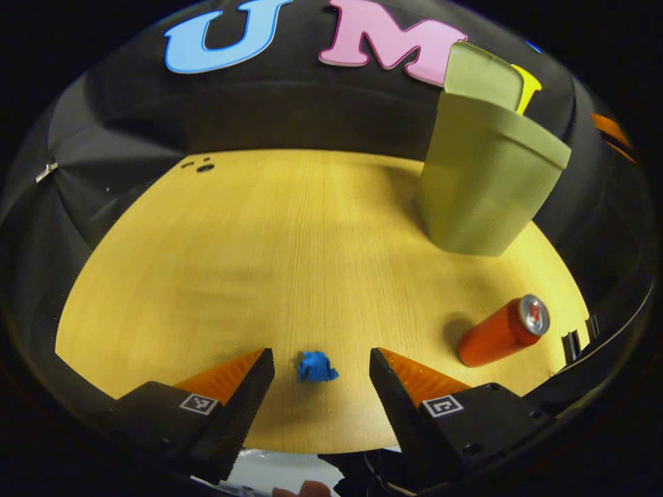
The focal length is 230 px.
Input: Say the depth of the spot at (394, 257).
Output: It's roughly 31.4 centimeters from the lens.
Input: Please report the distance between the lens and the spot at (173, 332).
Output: About 19.1 centimeters from the camera.
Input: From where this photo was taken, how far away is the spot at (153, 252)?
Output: About 27.1 centimeters.
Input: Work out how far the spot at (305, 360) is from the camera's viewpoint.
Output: Depth: 18.9 centimeters.
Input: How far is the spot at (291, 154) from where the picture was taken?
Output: Its depth is about 56.8 centimeters.
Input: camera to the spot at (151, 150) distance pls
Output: Roughly 45.5 centimeters.
